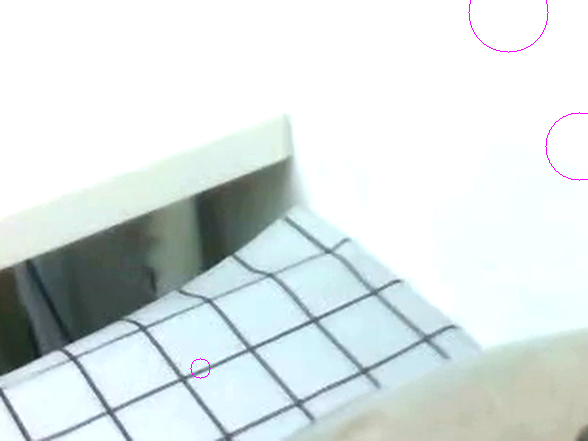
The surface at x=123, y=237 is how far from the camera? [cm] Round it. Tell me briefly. It's roughly 74 centimetres from the lens.
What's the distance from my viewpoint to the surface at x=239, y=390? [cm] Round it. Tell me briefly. Maybe 57 centimetres.
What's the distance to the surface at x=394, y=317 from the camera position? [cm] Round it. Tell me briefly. I'd estimate 59 centimetres.
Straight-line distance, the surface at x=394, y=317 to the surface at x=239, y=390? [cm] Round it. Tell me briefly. Roughly 9 centimetres in a straight line.
